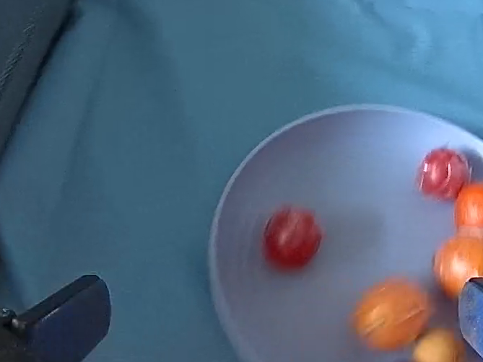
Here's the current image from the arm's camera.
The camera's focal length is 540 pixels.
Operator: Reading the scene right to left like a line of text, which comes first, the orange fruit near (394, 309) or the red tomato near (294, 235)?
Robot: the orange fruit
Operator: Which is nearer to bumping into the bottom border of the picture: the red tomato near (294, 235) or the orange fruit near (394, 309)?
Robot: the orange fruit
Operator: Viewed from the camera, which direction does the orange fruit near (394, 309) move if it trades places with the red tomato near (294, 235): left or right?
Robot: left
